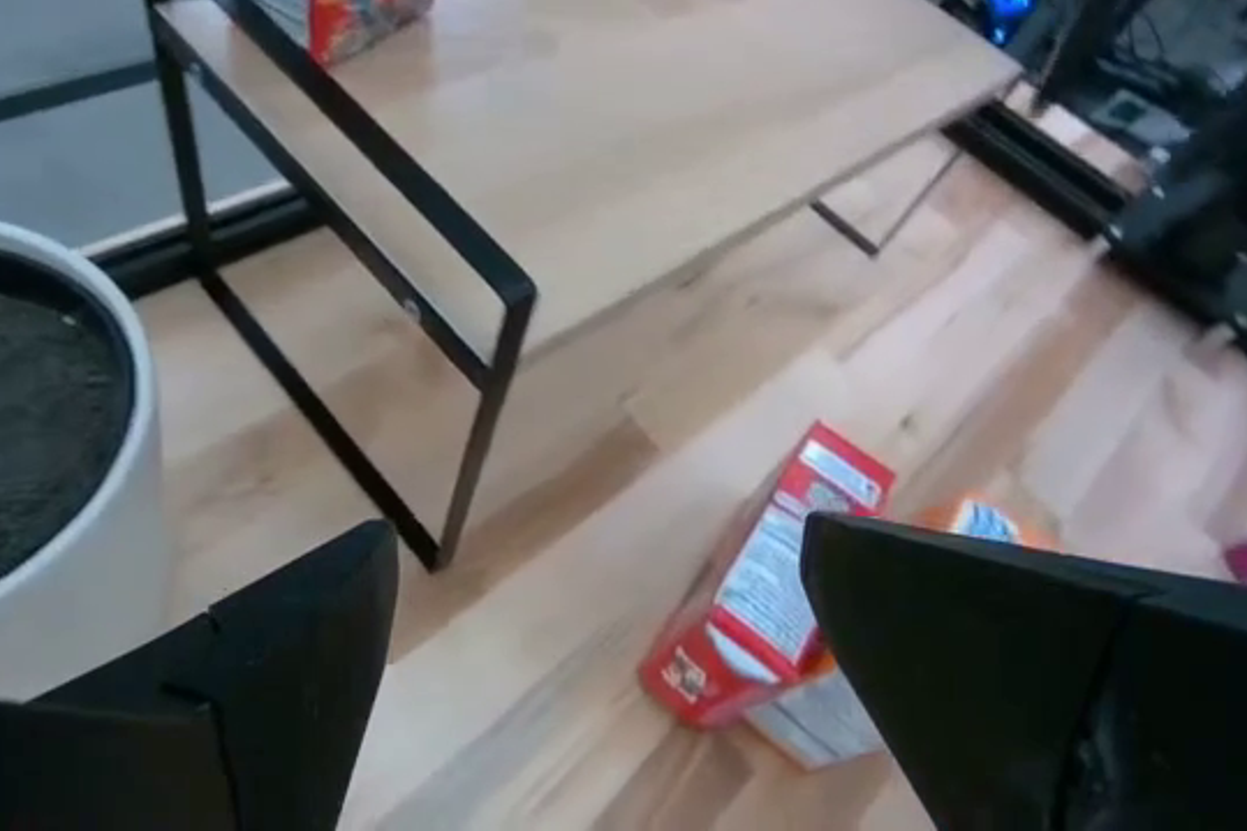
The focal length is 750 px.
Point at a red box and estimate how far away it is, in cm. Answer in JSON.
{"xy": [736, 646], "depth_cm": 26.7}
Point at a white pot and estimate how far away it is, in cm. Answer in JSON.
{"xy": [72, 609], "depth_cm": 19.5}
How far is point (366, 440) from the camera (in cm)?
36.4
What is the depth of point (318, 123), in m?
0.256
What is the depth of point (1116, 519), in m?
0.447
